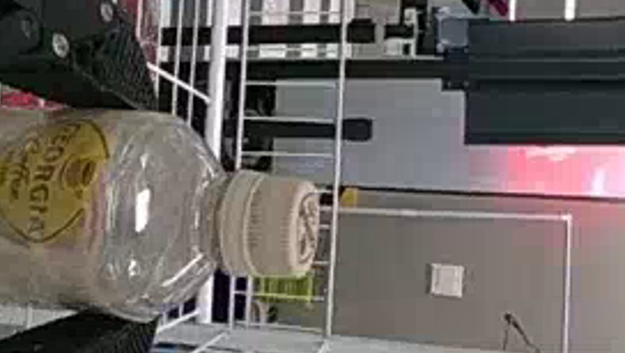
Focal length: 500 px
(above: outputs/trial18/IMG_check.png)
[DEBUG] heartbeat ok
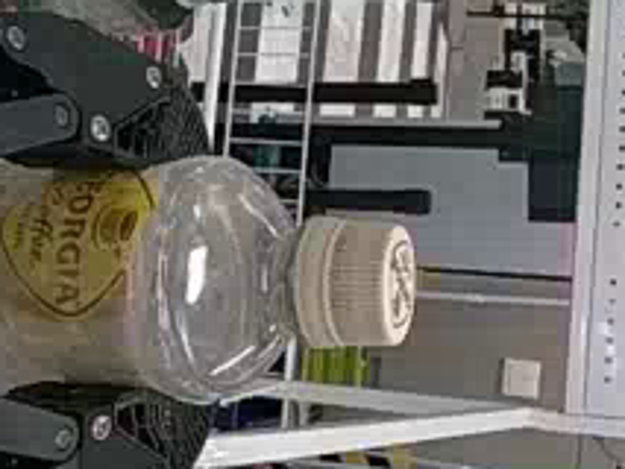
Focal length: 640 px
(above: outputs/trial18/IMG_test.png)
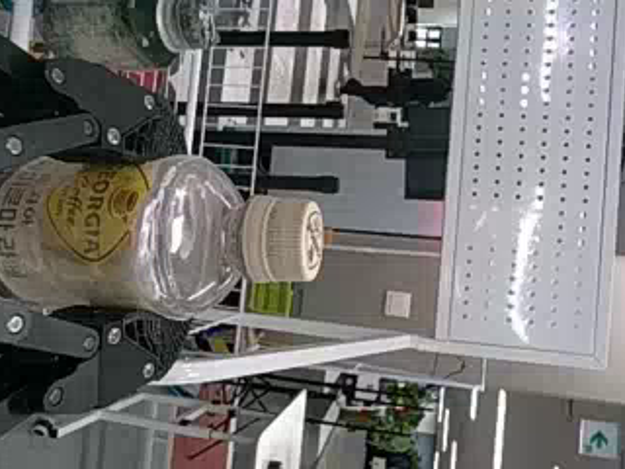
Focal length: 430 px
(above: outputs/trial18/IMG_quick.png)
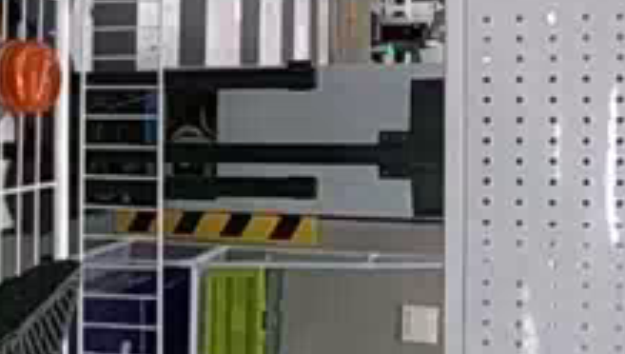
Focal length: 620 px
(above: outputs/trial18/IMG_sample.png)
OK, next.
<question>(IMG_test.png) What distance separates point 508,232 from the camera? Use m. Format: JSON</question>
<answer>{"result_m": 2.12}</answer>
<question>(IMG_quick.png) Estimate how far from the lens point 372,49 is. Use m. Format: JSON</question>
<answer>{"result_m": 7.10}</answer>
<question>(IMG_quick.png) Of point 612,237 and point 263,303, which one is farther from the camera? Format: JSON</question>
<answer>{"result": "point 263,303"}</answer>
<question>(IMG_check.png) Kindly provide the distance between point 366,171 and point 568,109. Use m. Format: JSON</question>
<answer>{"result_m": 0.90}</answer>
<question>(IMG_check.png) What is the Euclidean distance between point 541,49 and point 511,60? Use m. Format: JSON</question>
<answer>{"result_m": 0.13}</answer>
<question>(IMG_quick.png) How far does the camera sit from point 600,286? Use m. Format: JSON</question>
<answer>{"result_m": 0.46}</answer>
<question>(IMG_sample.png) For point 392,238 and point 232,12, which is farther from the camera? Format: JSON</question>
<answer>{"result": "point 232,12"}</answer>
